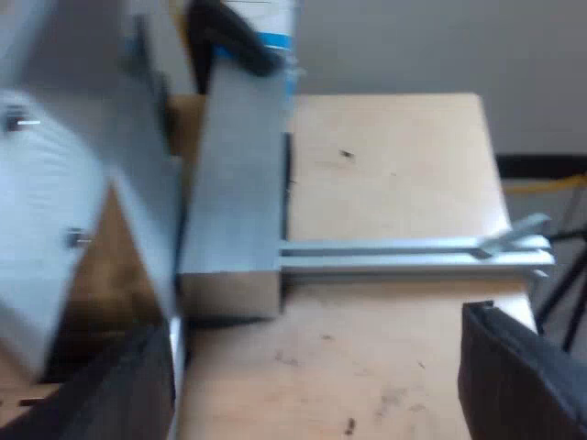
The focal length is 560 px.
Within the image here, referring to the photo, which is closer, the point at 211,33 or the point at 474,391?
the point at 474,391

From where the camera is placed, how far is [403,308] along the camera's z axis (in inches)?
20.00

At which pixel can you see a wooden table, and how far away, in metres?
[394,183], 0.602 metres

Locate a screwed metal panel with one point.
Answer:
(55, 202)

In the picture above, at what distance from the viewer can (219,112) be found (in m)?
0.560

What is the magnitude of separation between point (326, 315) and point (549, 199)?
1.302 metres

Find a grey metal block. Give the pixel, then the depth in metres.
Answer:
(234, 183), 0.500 metres

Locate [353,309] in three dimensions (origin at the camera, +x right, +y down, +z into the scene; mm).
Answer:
(47, 72, 508)

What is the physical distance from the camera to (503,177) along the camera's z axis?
1645 mm

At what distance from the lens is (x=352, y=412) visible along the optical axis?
1.481 ft

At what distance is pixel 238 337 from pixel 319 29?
93.7 cm

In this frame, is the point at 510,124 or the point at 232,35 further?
the point at 510,124

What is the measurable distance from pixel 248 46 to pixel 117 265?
32.3 cm

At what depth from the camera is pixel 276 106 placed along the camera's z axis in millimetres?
567

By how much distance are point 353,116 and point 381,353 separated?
0.999 ft

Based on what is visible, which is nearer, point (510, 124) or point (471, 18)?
point (471, 18)

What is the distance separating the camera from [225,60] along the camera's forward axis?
2.011 ft

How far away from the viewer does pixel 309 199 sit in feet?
1.934

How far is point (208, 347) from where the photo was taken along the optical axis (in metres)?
0.487

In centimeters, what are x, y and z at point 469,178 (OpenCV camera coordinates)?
(18.0, -5.6, 60.7)
